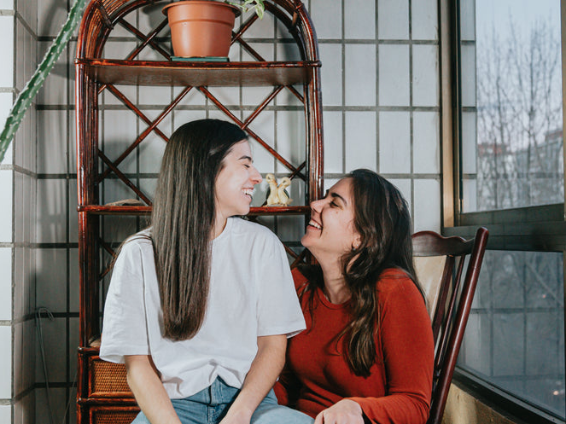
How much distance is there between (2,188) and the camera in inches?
76.9

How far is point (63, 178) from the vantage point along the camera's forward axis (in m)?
2.27

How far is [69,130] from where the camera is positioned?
228 cm

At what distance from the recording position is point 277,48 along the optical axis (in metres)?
2.34

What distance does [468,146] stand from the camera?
2263 mm

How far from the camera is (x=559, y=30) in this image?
1574 millimetres

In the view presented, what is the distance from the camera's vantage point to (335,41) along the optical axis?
2.36 meters

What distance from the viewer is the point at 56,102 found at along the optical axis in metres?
2.27

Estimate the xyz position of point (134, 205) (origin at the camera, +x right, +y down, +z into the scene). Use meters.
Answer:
(-0.55, -0.03, 1.98)

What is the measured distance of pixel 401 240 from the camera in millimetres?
1642

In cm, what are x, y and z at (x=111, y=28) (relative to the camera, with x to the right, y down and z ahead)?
(-72, -77, 222)

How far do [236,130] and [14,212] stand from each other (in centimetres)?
98

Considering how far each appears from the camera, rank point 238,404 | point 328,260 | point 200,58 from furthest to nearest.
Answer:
point 200,58, point 328,260, point 238,404

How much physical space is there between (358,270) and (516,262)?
0.61 m

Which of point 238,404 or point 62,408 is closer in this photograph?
point 238,404

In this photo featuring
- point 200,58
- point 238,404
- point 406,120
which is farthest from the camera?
point 406,120

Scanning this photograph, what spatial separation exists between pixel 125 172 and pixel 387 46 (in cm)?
128

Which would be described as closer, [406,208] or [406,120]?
[406,208]

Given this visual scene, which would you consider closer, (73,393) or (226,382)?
(226,382)

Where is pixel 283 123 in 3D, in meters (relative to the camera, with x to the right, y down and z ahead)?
(0.00, -0.39, 2.35)

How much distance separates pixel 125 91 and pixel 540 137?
163 centimetres

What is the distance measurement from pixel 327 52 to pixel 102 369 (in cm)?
159

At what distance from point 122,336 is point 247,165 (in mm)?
589
